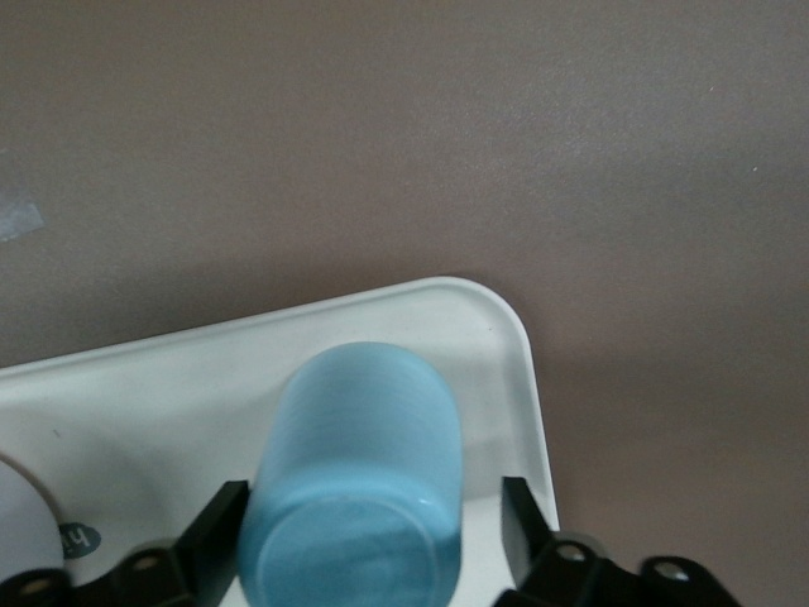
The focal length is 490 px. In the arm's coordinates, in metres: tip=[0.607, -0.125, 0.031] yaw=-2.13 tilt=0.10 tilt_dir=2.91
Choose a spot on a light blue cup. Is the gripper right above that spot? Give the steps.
Light blue cup: at (352, 525)
Where the gripper would land: (377, 494)
Offset right in the image ≈ -0.004 m
Offset up in the image ≈ 0.020 m, ignoring height (the point only appears below the landing spot because of the viewpoint)
Image right, in the arm's axes = (cos(yaw), sin(yaw)) = (cos(-2.13), sin(-2.13)) = (-0.531, -0.848)
Image up, in the arm's axes = (-sin(yaw), cos(yaw)) = (0.848, -0.531)
Move = offset right × image right + offset up × image up = -0.004 × (-0.531, -0.848) + 0.020 × (0.848, -0.531) = (0.019, -0.007) m
Target = tip + move = (0.607, -0.125) + (0.019, -0.007) = (0.626, -0.132) m
Length of the move = √(0.019² + (-0.007)²) = 0.02025 m
Lined up (within 0.02 m)? 0.02025 ≥ 0.02, so no
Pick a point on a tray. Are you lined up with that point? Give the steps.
Tray: at (130, 433)
Where the gripper would land: (377, 494)
Offset right in the image ≈ -0.099 m
Offset up in the image ≈ 0.009 m
Image right, in the arm's axes = (cos(yaw), sin(yaw)) = (cos(-2.13), sin(-2.13)) = (-0.531, -0.848)
Image up, in the arm's axes = (-sin(yaw), cos(yaw)) = (0.848, -0.531)
Move = offset right × image right + offset up × image up = -0.099 × (-0.531, -0.848) + 0.009 × (0.848, -0.531) = (0.060, 0.079) m
Target = tip + move = (0.607, -0.125) + (0.060, 0.079) = (0.667, -0.046) m
Length of the move = √(0.060² + 0.079²) = 0.099 m
Lined up (within 0.02 m)? 0.099 ≥ 0.02, so no
